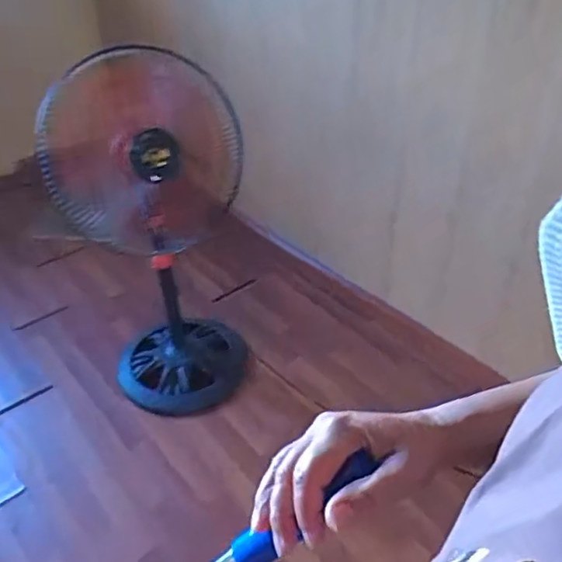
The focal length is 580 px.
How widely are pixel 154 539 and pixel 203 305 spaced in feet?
2.79

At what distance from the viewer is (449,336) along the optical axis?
1.95 metres

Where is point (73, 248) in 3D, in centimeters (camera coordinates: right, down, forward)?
(-83.1, -12.9, 233.0)

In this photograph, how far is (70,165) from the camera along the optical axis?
1.53 metres

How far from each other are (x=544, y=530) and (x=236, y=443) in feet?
4.70

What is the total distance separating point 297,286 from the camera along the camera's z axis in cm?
208.7

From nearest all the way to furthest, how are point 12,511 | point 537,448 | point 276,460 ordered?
point 537,448
point 276,460
point 12,511

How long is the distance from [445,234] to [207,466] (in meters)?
0.95

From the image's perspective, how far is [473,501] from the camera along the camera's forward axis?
1.045 ft

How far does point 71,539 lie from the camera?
1423 mm

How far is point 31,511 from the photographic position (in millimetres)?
1456

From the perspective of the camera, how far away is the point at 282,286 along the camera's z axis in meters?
2.10

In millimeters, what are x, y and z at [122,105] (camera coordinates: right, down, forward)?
(-357, -395, 1309)

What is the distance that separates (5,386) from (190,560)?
2.603 ft

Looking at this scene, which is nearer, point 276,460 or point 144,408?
point 276,460

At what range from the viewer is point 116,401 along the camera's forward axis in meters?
1.74

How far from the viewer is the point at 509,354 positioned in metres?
1.95

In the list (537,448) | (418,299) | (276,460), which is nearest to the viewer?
(537,448)

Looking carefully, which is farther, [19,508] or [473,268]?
[473,268]

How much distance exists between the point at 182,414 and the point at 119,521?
1.087 feet

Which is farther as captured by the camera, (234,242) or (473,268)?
(234,242)

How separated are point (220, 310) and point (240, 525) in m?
0.77

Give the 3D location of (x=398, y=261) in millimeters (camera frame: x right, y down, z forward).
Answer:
(363, -59, 1798)
